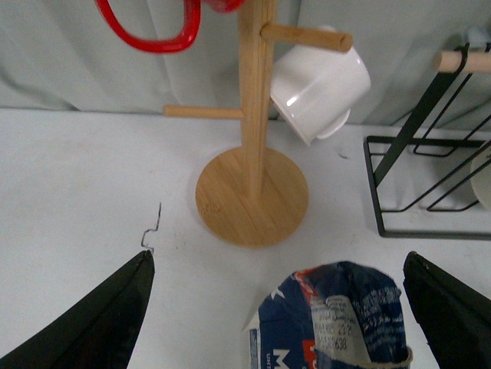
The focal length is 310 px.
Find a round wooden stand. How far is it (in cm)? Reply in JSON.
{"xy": [242, 219], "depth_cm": 32.9}
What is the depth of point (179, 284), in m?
0.31
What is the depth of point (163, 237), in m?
0.34
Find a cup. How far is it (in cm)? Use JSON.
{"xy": [317, 84], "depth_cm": 22.1}
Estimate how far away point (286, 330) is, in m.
0.17
